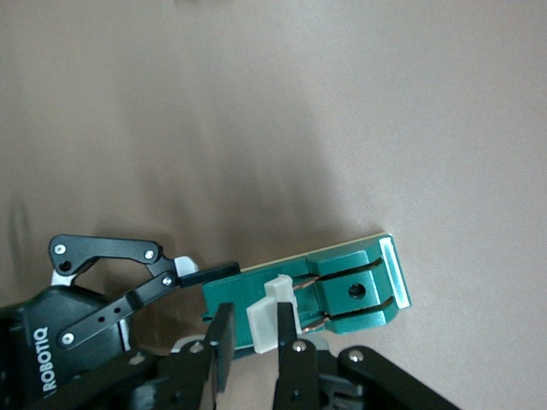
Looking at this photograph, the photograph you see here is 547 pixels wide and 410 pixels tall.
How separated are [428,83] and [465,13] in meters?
0.05

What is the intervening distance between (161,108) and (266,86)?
0.08 meters

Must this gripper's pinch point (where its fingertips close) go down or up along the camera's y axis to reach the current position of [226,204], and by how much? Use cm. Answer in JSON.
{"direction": "up", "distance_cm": 6.1}

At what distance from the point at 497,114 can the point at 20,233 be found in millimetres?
351

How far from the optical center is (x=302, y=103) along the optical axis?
0.23m

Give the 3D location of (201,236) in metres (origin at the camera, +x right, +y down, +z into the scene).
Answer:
(-0.053, 0.021, 0.233)

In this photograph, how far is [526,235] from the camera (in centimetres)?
20.4

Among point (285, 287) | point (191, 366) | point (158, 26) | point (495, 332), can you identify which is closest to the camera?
point (191, 366)

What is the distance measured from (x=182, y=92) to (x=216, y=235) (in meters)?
0.11

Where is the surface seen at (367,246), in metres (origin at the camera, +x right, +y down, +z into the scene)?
(0.049, 0.022, 0.179)

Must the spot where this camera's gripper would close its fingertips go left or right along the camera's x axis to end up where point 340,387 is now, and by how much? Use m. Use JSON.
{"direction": "right", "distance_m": 0.032}

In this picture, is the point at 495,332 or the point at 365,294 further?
the point at 495,332

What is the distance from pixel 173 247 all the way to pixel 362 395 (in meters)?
0.17

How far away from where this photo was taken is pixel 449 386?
207 mm

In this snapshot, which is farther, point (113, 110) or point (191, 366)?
point (113, 110)

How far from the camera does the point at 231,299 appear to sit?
0.656 ft

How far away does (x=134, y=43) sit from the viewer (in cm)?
24.7

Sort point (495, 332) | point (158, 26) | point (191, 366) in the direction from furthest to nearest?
point (158, 26) → point (495, 332) → point (191, 366)

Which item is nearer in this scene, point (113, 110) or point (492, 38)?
point (492, 38)

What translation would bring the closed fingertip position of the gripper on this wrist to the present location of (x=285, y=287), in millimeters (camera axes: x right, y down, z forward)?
(16, -18, 7)

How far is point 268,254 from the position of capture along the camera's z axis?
0.23m

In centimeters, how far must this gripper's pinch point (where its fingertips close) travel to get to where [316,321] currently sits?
4.0

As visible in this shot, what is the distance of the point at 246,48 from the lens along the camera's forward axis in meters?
0.23

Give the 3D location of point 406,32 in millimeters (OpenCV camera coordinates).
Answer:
(87, -116, 219)

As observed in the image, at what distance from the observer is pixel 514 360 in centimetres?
20.2

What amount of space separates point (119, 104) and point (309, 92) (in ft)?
0.47

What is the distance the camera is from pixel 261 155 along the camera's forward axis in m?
0.23
